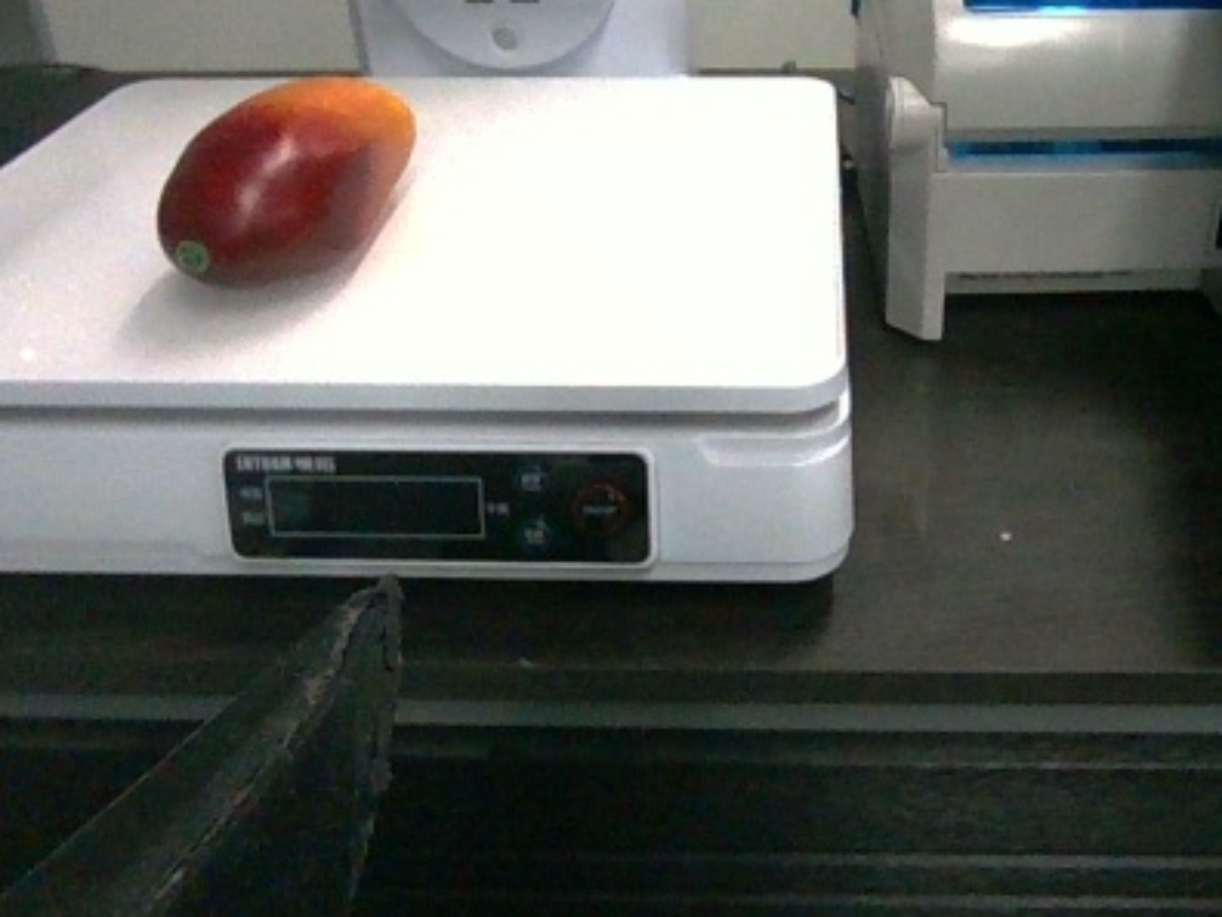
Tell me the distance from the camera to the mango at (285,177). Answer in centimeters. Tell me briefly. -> 39.6 cm, roughly.
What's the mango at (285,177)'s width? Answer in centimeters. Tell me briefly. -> Around 7.7 cm across.
